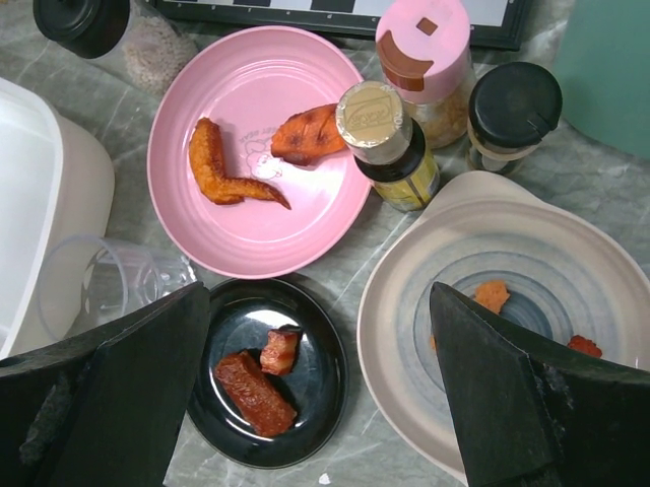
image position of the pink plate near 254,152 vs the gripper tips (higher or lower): Higher
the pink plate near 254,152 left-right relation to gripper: Left
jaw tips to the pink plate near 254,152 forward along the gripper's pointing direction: 190 mm
